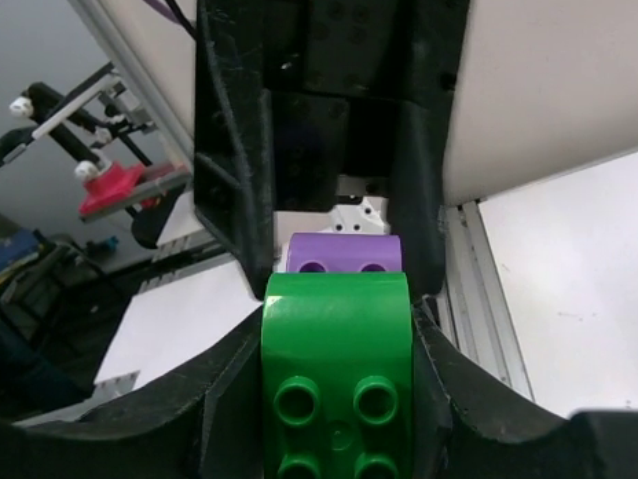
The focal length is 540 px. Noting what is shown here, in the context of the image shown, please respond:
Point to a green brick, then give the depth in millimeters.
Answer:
(334, 403), 111 millimeters

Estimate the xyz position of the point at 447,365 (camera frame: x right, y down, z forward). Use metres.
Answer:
(0.023, 0.023, 0.095)

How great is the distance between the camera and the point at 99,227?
273.6cm

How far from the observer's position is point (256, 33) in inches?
7.22

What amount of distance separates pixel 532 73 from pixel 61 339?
2666 mm

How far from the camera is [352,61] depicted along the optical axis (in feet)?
0.674

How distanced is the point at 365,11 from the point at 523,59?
2.047 ft

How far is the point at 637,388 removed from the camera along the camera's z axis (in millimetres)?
494

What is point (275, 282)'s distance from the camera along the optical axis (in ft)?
0.409

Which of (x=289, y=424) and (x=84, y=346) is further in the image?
(x=84, y=346)

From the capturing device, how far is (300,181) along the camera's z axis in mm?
225

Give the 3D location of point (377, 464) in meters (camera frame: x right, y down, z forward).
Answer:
(0.012, 0.046, 0.108)

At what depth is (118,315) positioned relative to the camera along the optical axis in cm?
271.0

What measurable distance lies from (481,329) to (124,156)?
153.3 centimetres

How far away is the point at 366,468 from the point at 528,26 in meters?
0.741

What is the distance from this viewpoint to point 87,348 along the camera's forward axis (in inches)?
102.61

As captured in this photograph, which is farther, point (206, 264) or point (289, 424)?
point (206, 264)

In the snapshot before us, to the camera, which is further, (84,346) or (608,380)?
(84,346)
